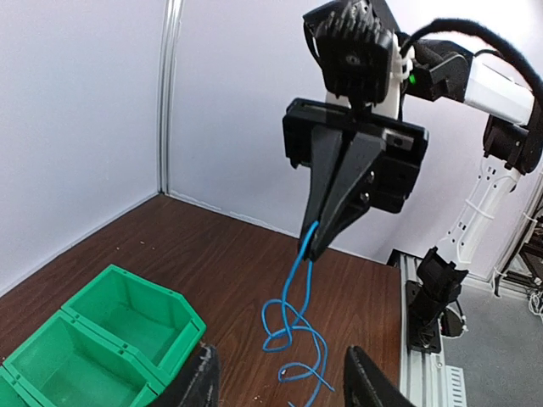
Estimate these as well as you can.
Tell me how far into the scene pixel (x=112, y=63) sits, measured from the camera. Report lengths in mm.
Depth: 523 millimeters.
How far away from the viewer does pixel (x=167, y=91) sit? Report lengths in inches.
That's 28.3 inches.
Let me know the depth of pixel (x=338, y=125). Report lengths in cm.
Estimated at 17.3 centimeters.
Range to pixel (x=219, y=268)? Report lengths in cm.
56.6 centimeters.
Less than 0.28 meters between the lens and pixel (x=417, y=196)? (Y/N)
N
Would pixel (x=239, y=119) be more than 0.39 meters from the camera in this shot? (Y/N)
Y
